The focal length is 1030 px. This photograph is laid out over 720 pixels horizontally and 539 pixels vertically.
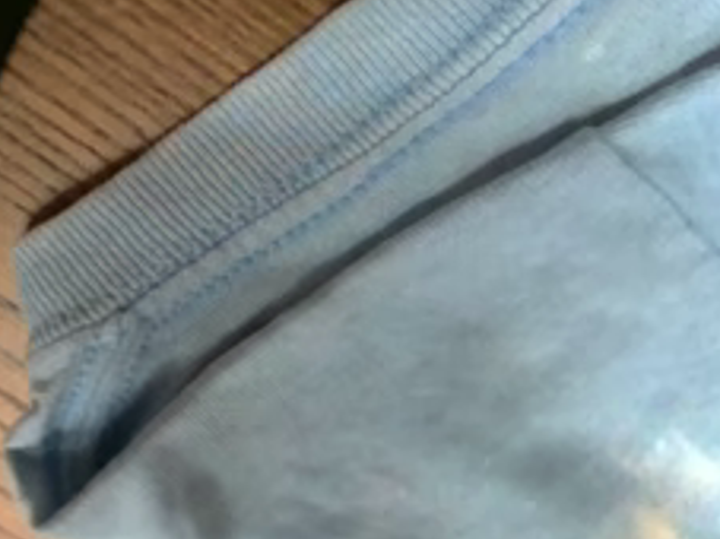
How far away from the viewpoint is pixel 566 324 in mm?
159

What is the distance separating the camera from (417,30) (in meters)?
0.148

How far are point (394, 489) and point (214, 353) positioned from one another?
0.036 m

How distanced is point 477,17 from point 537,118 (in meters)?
0.016

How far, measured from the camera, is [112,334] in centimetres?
16.1

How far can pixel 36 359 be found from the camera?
16.2cm

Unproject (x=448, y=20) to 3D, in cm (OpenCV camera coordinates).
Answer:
(1.1, -3.3, 14.7)

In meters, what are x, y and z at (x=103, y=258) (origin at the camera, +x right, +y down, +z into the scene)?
(-0.041, -0.002, 0.159)

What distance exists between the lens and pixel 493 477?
16.7cm

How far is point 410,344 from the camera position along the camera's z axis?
6.27 inches

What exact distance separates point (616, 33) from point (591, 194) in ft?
0.072

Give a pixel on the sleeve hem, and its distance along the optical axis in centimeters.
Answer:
(439,77), 14.9 centimeters

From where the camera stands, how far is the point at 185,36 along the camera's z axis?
0.151m

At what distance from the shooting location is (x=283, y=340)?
0.159m
